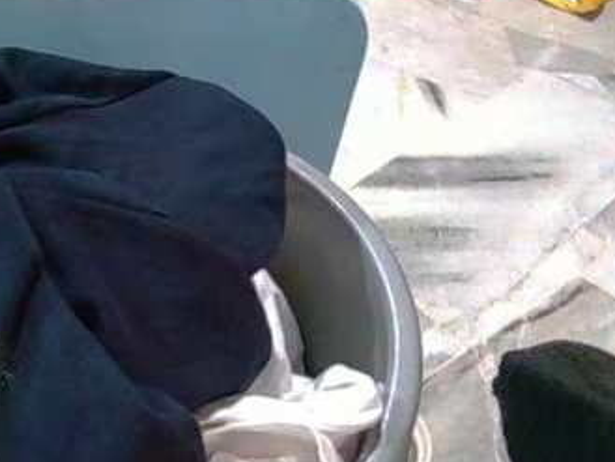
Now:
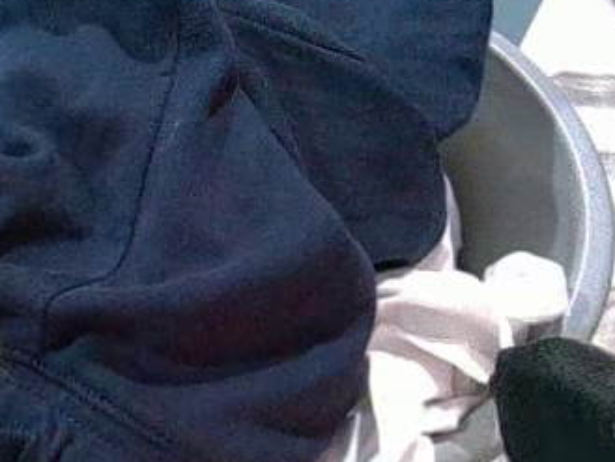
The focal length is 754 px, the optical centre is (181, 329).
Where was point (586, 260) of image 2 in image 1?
[398, 361]
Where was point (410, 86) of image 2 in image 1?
[217, 231]
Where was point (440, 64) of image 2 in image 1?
[242, 207]
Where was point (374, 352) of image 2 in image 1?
out of view
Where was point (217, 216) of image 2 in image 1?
[38, 384]
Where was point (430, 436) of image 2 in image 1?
out of view
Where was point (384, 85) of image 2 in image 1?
[190, 235]
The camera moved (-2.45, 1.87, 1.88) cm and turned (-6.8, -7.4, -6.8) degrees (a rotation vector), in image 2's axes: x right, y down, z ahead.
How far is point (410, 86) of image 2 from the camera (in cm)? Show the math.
Same point in image 1: (217, 231)
Lens distortion: small
Without the rotation = (217, 231) rotated by (6.8, 7.4, 6.8) degrees = (335, 147)
Disparity in x = 335 − 410 = -75 px
Pixels from centre = 335 − 181 = 154 px
Depth = (focal length × move right − pixels from centre × move ahead) ÷ disparity = (754 × (-2.45) − 154 × 1.88) ÷ (-75) = (-1847.3 − 289.52) ÷ (-75) = -2136.82 ÷ (-75) = 28.5 cm
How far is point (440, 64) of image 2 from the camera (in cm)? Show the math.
Same point in image 1: (242, 207)
Lens distortion: small
Without the rotation = (242, 207) rotated by (6.8, 7.4, 6.8) degrees = (365, 124)
Disparity in x = 365 − 440 = -75 px
Pixels from centre = 365 − 181 = 184 px
Depth = (focal length × move right − pixels from centre × move ahead) ÷ disparity = (754 × (-2.45) − 184 × 1.88) ÷ (-75) = (-1847.3 − 345.92) ÷ (-75) = -2193.22 ÷ (-75) = 29.2 cm
